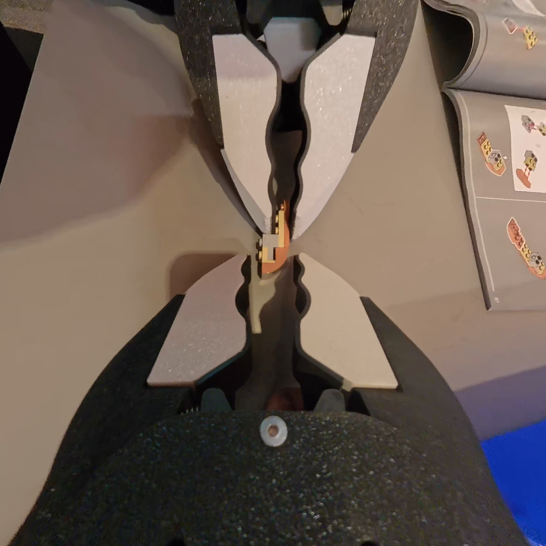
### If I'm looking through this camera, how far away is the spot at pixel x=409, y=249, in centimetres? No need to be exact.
17 cm

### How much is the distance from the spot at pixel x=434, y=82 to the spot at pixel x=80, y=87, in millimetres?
284 mm

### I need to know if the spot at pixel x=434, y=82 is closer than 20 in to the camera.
yes

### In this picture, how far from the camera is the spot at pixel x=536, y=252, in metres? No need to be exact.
0.18 m

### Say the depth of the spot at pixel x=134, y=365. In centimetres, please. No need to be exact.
7 cm

